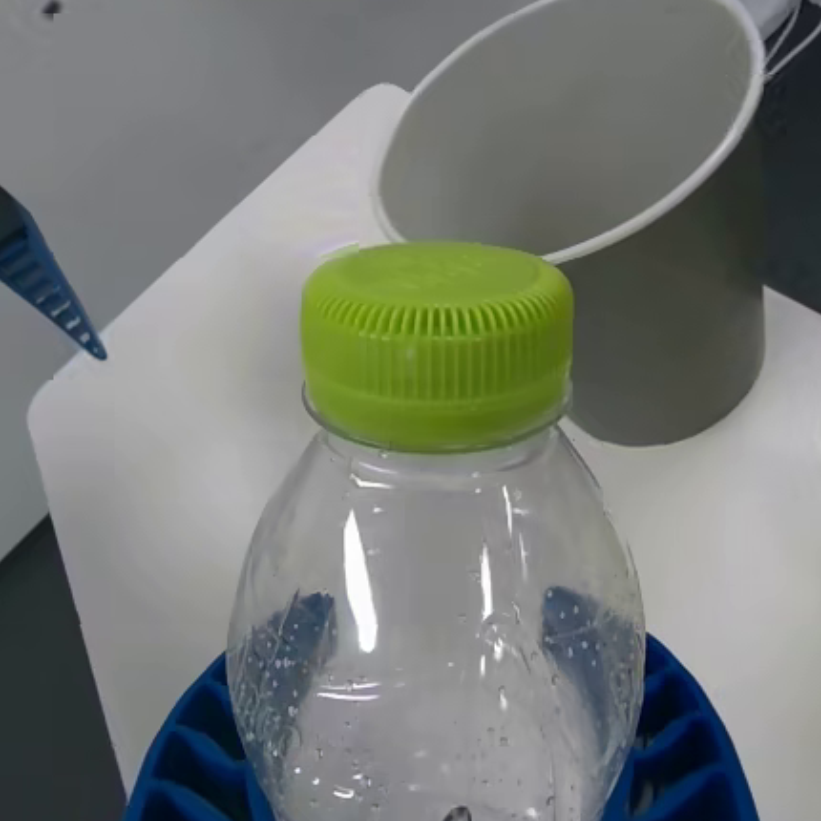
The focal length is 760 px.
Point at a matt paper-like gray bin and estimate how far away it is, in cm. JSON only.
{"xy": [631, 140], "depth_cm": 49.8}
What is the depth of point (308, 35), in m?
1.710
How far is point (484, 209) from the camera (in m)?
0.505
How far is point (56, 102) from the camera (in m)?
1.506
